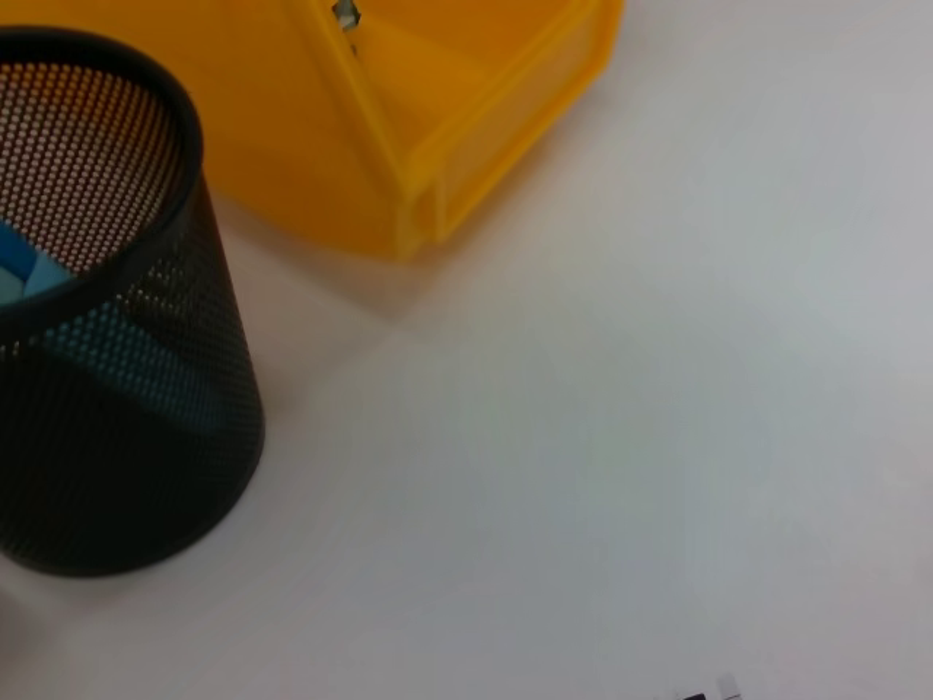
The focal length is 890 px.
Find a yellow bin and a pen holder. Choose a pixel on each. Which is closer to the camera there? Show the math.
Yellow bin: pixel (436, 161), depth: about 23.6 cm
Pen holder: pixel (117, 407), depth: about 18.1 cm
Depths: 18.1 < 23.6
Answer: pen holder
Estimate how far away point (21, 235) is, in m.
0.213
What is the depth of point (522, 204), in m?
0.312
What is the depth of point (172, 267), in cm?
17.0
